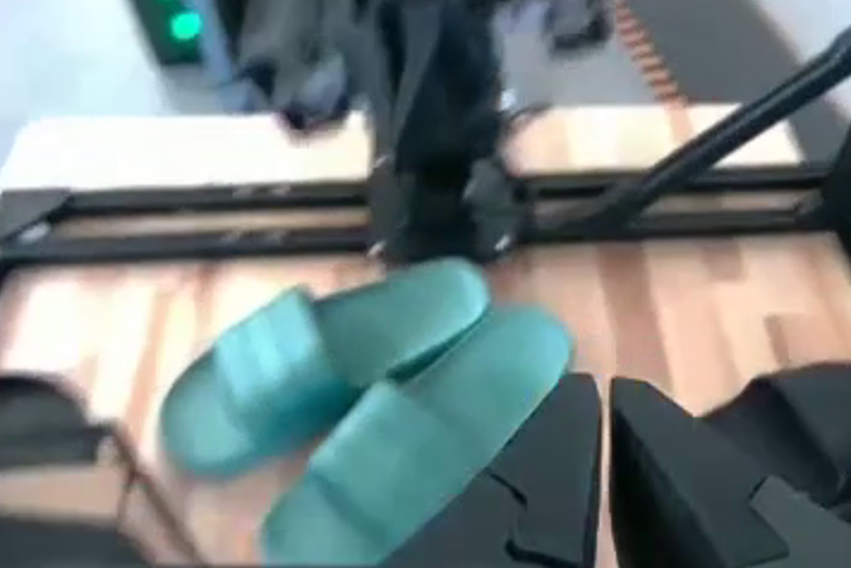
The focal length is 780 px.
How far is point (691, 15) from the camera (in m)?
2.286
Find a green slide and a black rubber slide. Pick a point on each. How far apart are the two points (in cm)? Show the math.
Green slide: at (286, 370), depth ≈ 54.4 cm
Black rubber slide: at (835, 425), depth ≈ 53.3 cm
Difference across the image ≈ 38.3 cm
Depth difference = 54.4 − 53.3 = 1.1 cm
Straight-line distance = √(difference across the image² + depth difference²) = √(38.3² + 1.1²) = 38.3 cm
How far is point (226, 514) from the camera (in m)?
0.539
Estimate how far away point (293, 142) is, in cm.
76.3
